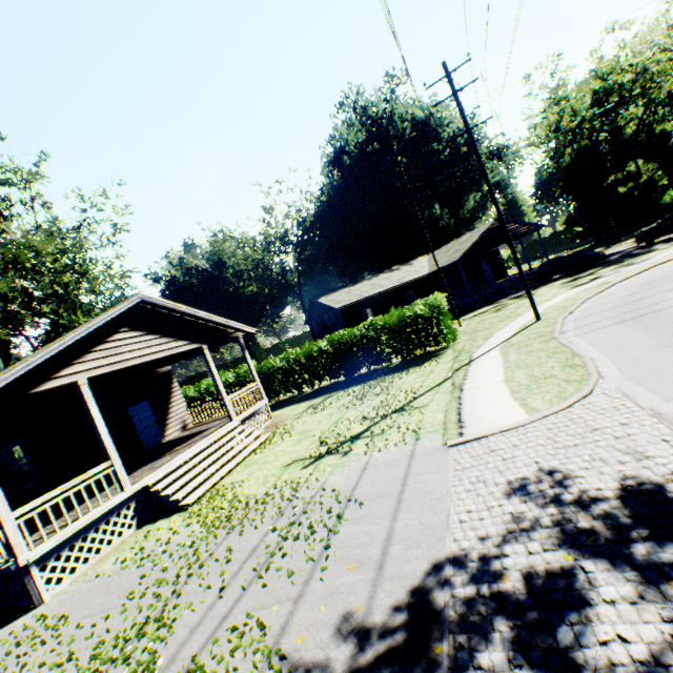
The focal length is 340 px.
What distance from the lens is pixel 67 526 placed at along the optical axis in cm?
873

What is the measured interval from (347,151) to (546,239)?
157ft

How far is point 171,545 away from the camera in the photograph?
25.1ft

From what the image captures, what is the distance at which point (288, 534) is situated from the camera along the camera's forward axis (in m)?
6.25

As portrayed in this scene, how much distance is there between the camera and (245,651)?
406 cm

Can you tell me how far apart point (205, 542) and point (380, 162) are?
45.6 metres

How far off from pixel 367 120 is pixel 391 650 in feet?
166

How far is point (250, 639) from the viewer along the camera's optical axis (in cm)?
419

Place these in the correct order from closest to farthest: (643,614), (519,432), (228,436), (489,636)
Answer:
(643,614)
(489,636)
(519,432)
(228,436)

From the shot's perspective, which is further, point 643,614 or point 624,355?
point 624,355

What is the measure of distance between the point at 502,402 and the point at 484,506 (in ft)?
12.1

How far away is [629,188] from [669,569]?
61651mm

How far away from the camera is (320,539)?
18.5ft

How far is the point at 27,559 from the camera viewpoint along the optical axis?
727 centimetres

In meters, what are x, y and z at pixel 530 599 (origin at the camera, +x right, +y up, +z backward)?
(1.94, -2.63, -3.37)

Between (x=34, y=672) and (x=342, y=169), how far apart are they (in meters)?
54.2

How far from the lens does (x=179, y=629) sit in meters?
4.94

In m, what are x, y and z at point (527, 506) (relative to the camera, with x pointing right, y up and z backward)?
(2.60, -2.31, -4.58)

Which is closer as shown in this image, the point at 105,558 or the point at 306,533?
the point at 306,533

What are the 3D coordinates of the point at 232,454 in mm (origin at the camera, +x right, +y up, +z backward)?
(-3626, -4142, -11781)

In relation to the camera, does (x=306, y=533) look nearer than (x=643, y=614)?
No

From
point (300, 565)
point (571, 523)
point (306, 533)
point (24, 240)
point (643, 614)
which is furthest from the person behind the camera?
point (24, 240)

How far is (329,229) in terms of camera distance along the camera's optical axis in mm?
50062
